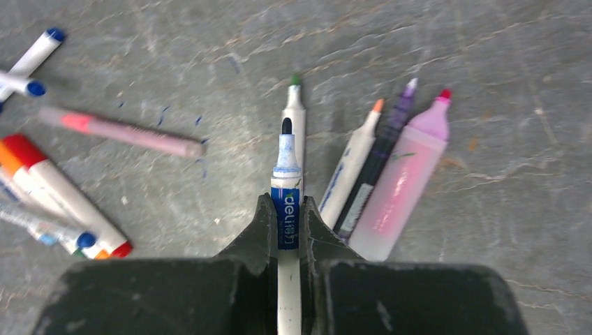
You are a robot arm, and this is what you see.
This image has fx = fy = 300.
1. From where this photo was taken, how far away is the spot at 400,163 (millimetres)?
162 mm
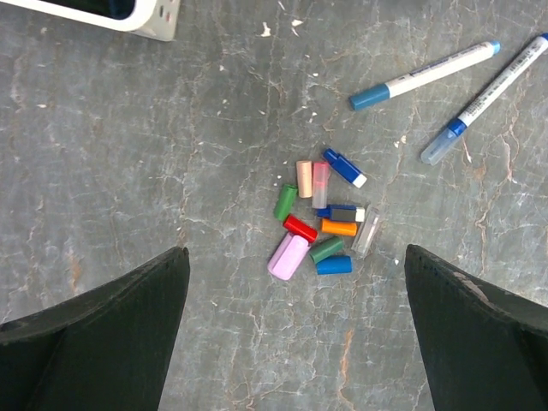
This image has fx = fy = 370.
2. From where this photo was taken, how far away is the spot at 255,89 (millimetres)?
307 mm
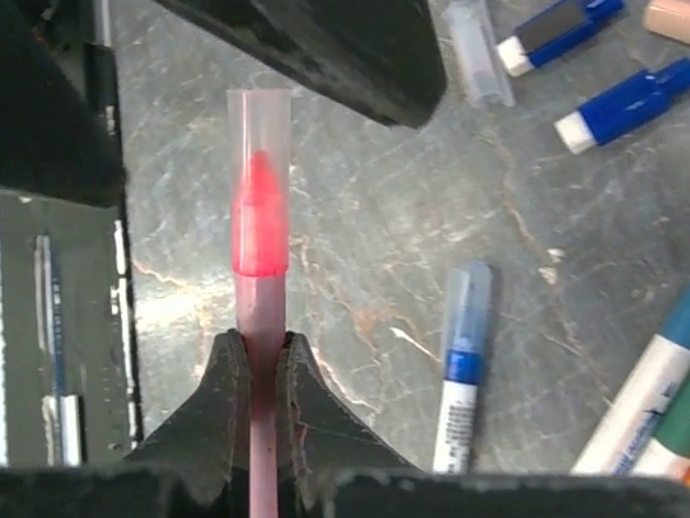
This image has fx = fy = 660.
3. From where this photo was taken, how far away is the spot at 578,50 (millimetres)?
236 mm
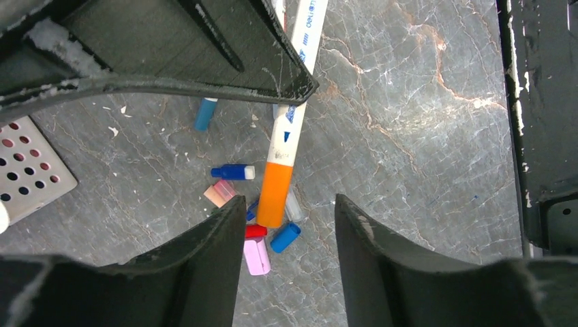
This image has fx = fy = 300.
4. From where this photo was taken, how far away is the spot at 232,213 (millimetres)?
114 mm
